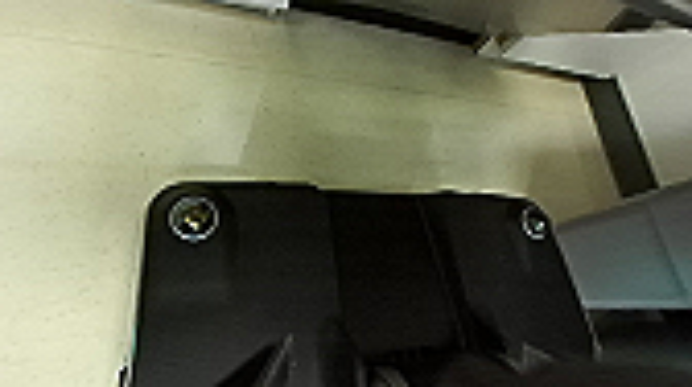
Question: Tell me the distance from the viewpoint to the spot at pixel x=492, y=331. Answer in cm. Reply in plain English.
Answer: The range from the camera to the spot at pixel x=492, y=331 is 53.8 cm.

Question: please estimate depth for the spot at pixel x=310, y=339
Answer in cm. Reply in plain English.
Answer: The depth of the spot at pixel x=310, y=339 is 45.0 cm.

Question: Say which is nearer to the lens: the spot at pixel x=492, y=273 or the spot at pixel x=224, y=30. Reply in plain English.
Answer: In this photo, of the spot at pixel x=492, y=273 and the spot at pixel x=224, y=30, the one closer to the camera is the spot at pixel x=492, y=273.

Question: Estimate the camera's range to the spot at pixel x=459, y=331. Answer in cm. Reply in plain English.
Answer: The spot at pixel x=459, y=331 sits 53.9 cm from the camera.

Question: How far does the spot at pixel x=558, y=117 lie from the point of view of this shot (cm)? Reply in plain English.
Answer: The photo places the spot at pixel x=558, y=117 at a depth of 127.7 cm.

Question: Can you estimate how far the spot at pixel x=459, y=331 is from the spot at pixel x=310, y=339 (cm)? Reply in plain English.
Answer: The spot at pixel x=310, y=339 and the spot at pixel x=459, y=331 are 22.5 cm apart.

